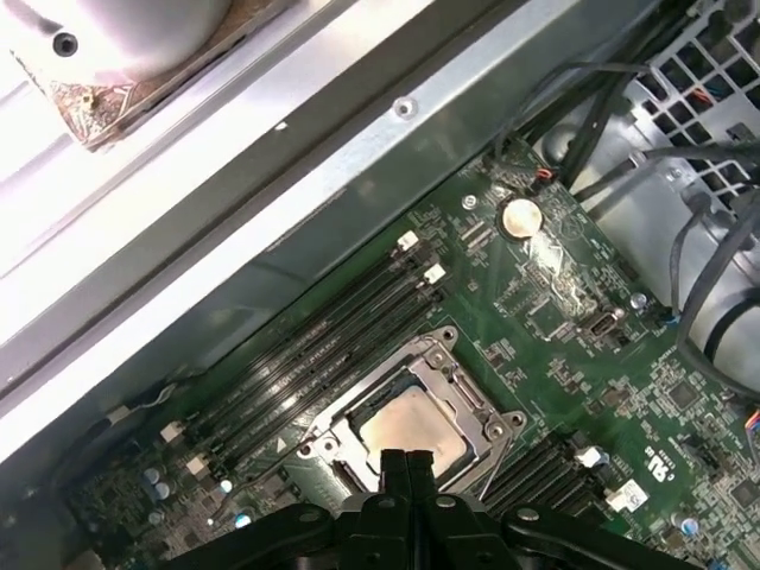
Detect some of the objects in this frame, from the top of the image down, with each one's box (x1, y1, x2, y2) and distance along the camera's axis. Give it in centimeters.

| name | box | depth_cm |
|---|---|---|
| black cable | [559, 0, 692, 188] | 22.4 |
| black cable | [520, 0, 691, 145] | 26.0 |
| black cable | [494, 62, 651, 157] | 22.6 |
| black cable | [574, 140, 760, 203] | 21.2 |
| green motherboard | [66, 142, 760, 570] | 24.4 |
| black cable | [677, 194, 760, 403] | 19.1 |
| black cable | [670, 194, 711, 318] | 25.4 |
| black cable | [703, 289, 760, 362] | 24.7 |
| silver metal device | [299, 327, 527, 492] | 23.3 |

